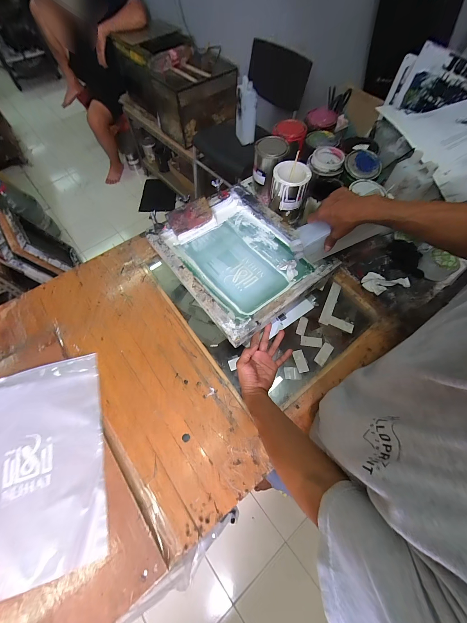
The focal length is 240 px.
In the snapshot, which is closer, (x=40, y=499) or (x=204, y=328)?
(x=40, y=499)

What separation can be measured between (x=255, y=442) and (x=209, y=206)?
0.677 metres

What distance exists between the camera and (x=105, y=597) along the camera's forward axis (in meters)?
0.416

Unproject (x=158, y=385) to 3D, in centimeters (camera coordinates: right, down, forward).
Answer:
(-17.7, 17.7, 57.8)

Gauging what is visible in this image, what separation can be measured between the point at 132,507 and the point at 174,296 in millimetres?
999

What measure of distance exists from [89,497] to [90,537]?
2.50 inches

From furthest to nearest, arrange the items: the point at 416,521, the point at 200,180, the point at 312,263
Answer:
1. the point at 200,180
2. the point at 312,263
3. the point at 416,521

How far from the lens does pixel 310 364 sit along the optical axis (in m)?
0.611

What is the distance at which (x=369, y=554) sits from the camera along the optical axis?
0.194 m

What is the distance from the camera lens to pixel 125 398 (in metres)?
0.563

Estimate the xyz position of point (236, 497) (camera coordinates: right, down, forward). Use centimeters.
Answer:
(0.6, 37.3, 48.6)

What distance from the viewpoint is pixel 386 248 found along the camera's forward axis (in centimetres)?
78.5

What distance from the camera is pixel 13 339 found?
0.632 meters

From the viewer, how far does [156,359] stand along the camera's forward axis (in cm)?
61.0

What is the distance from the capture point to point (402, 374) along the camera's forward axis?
0.841 ft

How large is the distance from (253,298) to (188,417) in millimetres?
330

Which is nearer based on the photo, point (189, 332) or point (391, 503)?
point (391, 503)

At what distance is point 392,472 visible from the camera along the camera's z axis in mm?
199

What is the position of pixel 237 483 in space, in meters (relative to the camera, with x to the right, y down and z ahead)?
(0.008, 0.349, 0.494)

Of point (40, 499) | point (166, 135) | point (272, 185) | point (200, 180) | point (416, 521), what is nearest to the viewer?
point (416, 521)

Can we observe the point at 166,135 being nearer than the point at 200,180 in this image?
No

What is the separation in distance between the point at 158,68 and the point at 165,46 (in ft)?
0.345

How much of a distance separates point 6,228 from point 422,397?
6.200ft
